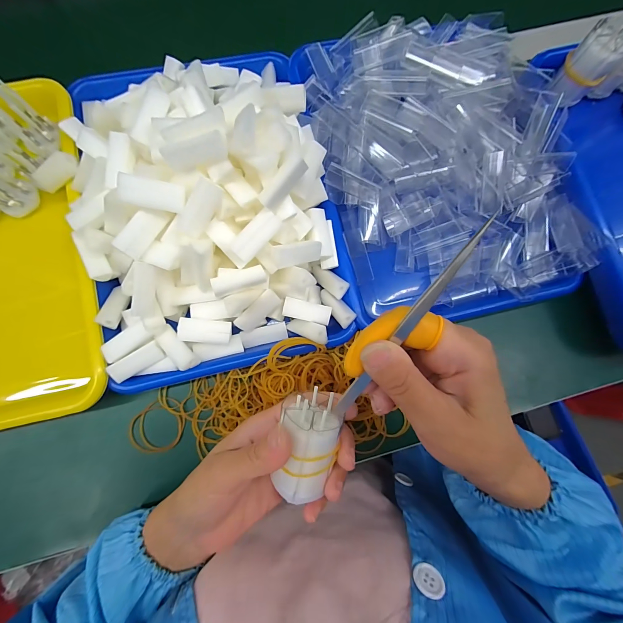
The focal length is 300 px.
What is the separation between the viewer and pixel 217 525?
0.654ft

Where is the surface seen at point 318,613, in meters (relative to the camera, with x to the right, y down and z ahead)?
(0.004, 0.185, 0.183)

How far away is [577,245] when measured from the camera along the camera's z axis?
0.992 feet

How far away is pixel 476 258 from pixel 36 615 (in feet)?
1.639

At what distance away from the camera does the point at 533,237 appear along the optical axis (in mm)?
309

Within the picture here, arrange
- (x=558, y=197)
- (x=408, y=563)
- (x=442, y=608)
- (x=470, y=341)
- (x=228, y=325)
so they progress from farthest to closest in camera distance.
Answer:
(x=558, y=197), (x=228, y=325), (x=408, y=563), (x=442, y=608), (x=470, y=341)

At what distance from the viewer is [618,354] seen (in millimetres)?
315

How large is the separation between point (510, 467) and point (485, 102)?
311 mm

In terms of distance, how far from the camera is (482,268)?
0.315 meters

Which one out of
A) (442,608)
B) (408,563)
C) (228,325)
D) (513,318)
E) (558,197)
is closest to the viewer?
(442,608)

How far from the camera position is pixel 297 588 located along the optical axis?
0.641ft

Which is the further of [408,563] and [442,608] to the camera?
[408,563]

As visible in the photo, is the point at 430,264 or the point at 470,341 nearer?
the point at 470,341

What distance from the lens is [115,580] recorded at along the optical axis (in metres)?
0.214

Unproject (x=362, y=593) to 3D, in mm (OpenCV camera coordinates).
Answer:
(33, 181, 191)

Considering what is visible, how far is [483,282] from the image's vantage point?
12.45 inches

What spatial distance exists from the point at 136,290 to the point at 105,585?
0.217 meters

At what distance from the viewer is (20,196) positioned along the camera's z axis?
0.981 feet

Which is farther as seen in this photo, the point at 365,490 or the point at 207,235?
the point at 365,490

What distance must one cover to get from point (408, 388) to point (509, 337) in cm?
26.8

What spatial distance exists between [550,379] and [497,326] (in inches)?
3.44

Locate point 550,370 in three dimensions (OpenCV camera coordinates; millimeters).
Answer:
(276, 68, 346)

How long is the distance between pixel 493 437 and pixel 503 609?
7.43 inches
